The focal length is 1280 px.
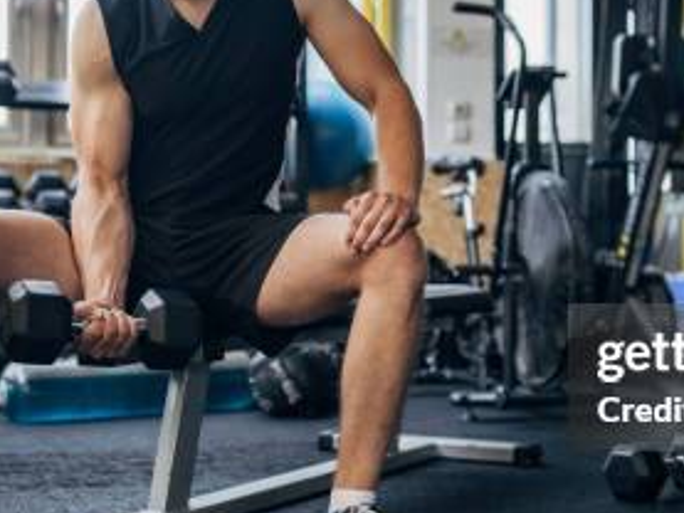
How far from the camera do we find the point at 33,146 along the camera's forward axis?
5.91 m

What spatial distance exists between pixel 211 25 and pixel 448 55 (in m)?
3.74

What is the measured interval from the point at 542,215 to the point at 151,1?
1669 millimetres

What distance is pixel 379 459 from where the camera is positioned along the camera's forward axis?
1.81 m

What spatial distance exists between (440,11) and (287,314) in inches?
154

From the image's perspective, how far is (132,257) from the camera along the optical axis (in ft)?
6.42

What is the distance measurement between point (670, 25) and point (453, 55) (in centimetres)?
197

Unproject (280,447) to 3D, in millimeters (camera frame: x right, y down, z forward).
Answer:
(-145, 457, 3094)

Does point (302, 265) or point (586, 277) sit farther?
point (586, 277)

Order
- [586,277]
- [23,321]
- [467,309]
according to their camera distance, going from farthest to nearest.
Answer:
[586,277] → [467,309] → [23,321]

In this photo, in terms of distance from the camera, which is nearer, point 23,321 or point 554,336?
point 23,321

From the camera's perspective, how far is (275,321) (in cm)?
195

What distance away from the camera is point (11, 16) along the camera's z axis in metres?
5.85

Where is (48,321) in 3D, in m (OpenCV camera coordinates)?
(-0.36, 0.08, 1.61)

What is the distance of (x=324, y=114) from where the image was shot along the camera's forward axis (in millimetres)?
5102

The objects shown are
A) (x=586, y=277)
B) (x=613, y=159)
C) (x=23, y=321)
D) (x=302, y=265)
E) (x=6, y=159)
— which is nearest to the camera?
(x=23, y=321)

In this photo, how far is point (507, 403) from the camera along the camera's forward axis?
3691mm

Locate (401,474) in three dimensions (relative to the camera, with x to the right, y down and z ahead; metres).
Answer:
(0.12, 0.45, 2.68)

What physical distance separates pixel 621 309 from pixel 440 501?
1.29 m

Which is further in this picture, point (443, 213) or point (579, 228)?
point (443, 213)

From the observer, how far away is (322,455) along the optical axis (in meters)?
2.95

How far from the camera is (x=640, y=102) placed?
3.63 metres

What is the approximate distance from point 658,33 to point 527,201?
0.69 metres
